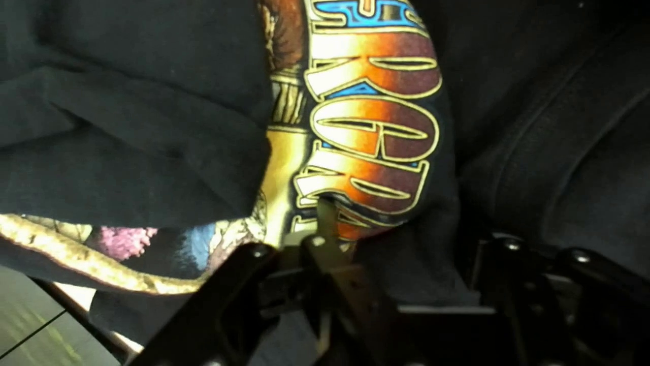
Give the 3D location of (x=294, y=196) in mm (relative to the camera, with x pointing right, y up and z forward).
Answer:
(-12, -6, 148)

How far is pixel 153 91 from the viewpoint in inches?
5.42

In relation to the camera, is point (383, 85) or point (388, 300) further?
point (383, 85)

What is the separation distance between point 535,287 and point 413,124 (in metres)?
0.07

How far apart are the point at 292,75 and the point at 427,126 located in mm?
54

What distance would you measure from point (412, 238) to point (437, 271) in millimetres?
17

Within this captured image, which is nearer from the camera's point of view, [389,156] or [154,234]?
[389,156]

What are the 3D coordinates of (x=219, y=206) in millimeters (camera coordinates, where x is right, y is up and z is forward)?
(-42, -9, 147)

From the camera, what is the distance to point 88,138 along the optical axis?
14.7cm

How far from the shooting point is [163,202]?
146mm

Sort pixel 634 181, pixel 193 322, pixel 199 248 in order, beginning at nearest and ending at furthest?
pixel 193 322
pixel 634 181
pixel 199 248

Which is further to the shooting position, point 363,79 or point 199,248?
point 199,248

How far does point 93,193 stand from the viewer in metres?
0.15

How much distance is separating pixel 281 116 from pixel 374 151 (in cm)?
3.8

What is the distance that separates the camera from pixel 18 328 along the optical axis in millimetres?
1716

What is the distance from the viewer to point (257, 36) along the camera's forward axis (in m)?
0.14

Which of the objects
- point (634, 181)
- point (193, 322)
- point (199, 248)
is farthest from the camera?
point (199, 248)

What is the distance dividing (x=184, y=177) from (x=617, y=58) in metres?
0.16

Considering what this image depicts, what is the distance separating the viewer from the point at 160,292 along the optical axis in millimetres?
176

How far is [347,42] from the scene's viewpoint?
0.13 metres

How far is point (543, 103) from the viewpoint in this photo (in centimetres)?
13.2

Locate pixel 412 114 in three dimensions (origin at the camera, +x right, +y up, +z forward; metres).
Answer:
(0.032, 0.025, 0.137)

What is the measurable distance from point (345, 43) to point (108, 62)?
91 millimetres
